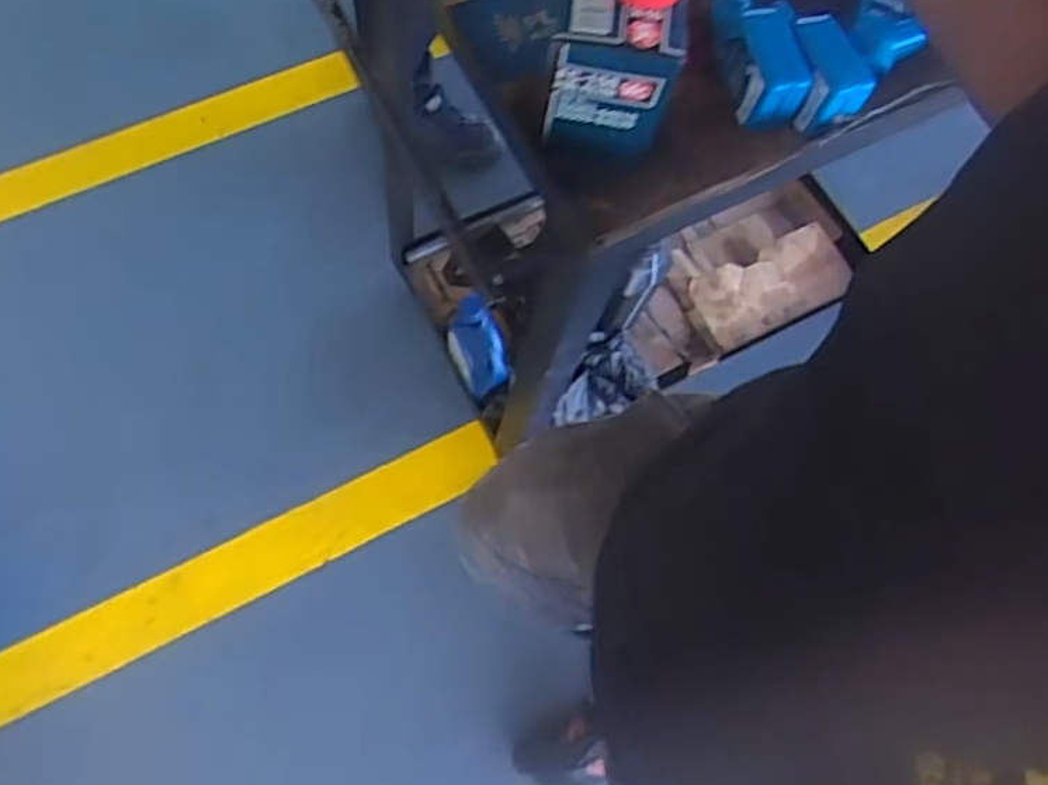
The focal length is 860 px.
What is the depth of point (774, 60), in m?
0.763
